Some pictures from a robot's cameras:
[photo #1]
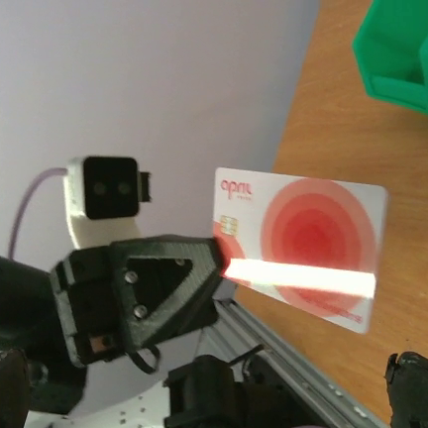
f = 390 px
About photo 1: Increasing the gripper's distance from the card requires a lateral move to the left.
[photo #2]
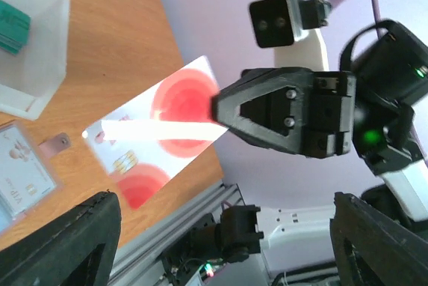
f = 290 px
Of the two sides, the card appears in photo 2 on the left.
